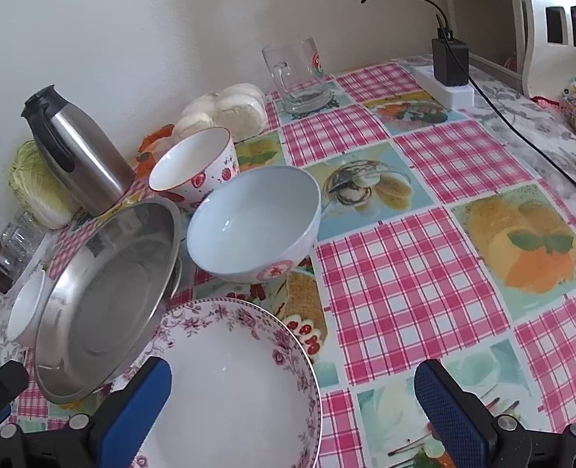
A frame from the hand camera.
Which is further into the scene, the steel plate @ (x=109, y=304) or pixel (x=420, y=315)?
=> The steel plate @ (x=109, y=304).
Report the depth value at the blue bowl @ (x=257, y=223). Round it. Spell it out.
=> Twenty-six centimetres.
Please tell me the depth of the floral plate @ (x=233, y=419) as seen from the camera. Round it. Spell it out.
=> Seventeen centimetres.
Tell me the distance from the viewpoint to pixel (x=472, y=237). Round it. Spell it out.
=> Twenty-one centimetres.
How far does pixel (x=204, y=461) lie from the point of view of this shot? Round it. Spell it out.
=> Fifteen centimetres.
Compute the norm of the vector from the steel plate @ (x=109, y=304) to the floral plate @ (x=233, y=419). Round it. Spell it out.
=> Nineteen centimetres.
